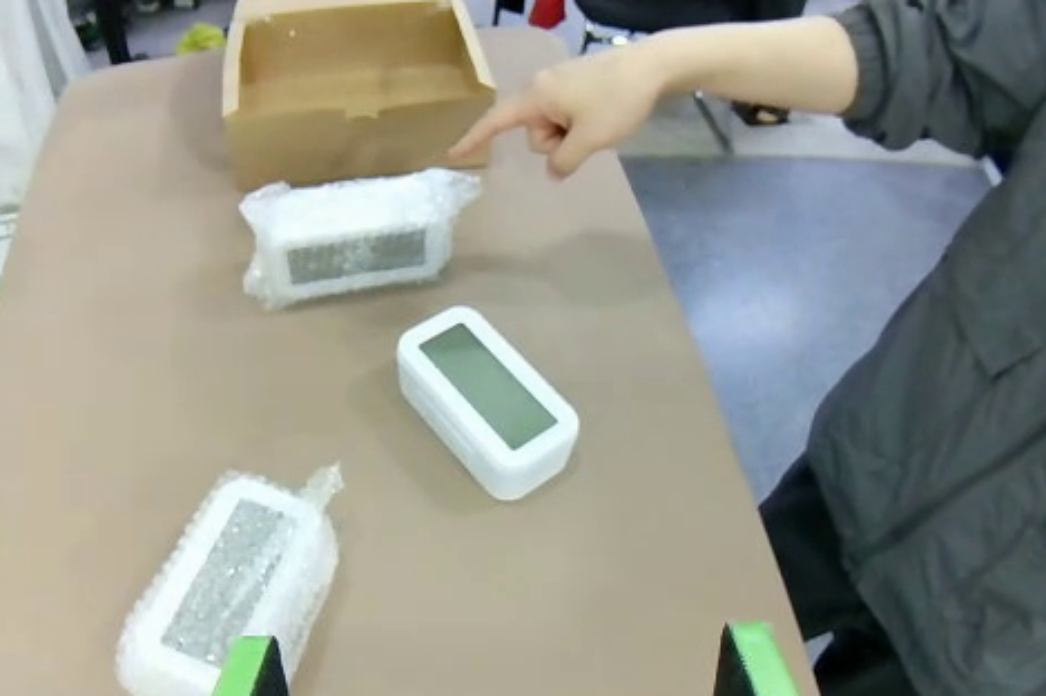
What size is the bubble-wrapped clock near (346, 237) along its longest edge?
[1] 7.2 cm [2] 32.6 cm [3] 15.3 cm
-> [3] 15.3 cm
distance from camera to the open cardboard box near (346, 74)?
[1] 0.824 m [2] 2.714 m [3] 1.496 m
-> [1] 0.824 m
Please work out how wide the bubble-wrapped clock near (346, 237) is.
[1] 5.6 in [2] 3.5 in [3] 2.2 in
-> [2] 3.5 in
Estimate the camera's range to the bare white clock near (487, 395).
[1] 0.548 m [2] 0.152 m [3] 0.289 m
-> [1] 0.548 m
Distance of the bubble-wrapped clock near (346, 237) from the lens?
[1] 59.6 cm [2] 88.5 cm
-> [1] 59.6 cm
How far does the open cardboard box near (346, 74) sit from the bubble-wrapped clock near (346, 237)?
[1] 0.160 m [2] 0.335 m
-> [2] 0.335 m
